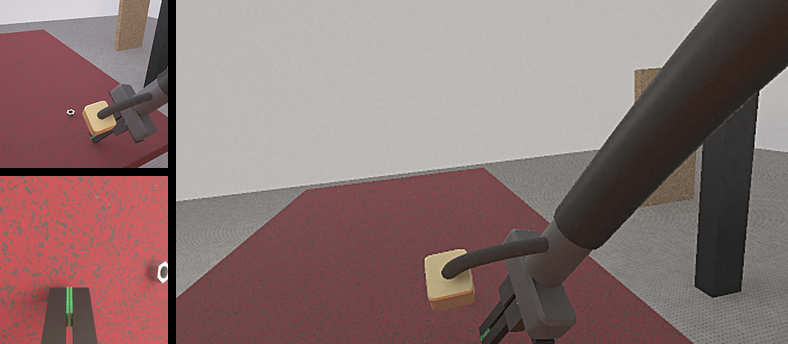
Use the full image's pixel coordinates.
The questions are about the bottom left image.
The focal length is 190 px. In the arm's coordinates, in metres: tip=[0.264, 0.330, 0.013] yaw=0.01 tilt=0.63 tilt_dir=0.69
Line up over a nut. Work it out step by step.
Nut: pixel (156, 271)
Going straight down, the gripper lands at: (63, 290)
Error right in the picture ≈ 0.099 m
Error up in the picture ≈ 0.009 m
Picture right, in the arm's axes = (cos(yaw), sin(yaw)) = (cos(0.01), sin(0.01)) = (1.000, 0.010)
Picture up, in the arm's axes = (-sin(yaw), cos(yaw)) = (-0.010, 1.000)
Move = error right * picture right + error up * picture up = 0.099 * (1.000, 0.010) + 0.009 * (-0.010, 1.000) = (0.099, 0.010) m
Target = tip + move = (0.264, 0.330) + (0.099, 0.010) = (0.363, 0.340) m
Distance to move = sqrt(0.099^2 + 0.010^2) = 0.100 m
Already lined up (within 0.02 m)? 0.100 >= 0.02, so no
